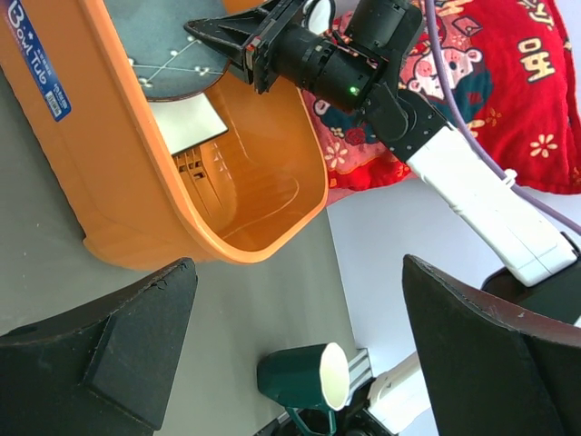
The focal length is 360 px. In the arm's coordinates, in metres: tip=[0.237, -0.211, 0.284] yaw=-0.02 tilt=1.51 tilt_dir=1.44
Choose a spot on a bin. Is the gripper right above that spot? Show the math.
Bin: at (136, 182)
Where the gripper would land: (7, 343)
Gap right in the picture ≈ -0.007 m, ignoring height (the point only appears right of the landing spot because of the viewpoint)
Gap up in the picture ≈ 0.098 m
Picture right, in the arm's axes = (cos(yaw), sin(yaw)) = (cos(-0.02), sin(-0.02)) = (1.000, -0.020)
Picture up, in the arm's axes = (-sin(yaw), cos(yaw)) = (0.020, 1.000)
Move = gap right · picture right + gap up · picture up = -0.007 · (1.000, -0.020) + 0.098 · (0.020, 1.000) = (-0.005, 0.098) m
New position = tip + move = (0.237, -0.211) + (-0.005, 0.098) = (0.232, -0.113) m
Length of the move = √((-0.005)² + 0.098²) = 0.098 m
Lined up (within 0.02 m)? 0.098 ≥ 0.02, so no
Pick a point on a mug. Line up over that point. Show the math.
Mug: at (300, 374)
Where the gripper would land: (7, 343)
Gap right in the picture ≈ 0.306 m
Gap up in the picture ≈ 0.014 m, ignoring height (the point only appears below the landing spot because of the viewpoint)
Picture right, in the arm's axes = (cos(yaw), sin(yaw)) = (cos(-0.02), sin(-0.02)) = (1.000, -0.020)
Picture up, in the arm's axes = (-sin(yaw), cos(yaw)) = (0.020, 1.000)
Move = gap right · picture right + gap up · picture up = 0.306 · (1.000, -0.020) + 0.014 · (0.020, 1.000) = (0.306, 0.008) m
New position = tip + move = (0.237, -0.211) + (0.306, 0.008) = (0.543, -0.203) m
Length of the move = √(0.306² + 0.008²) = 0.306 m
Lined up to begin with (within 0.02 m)? 0.306 ≥ 0.02, so no
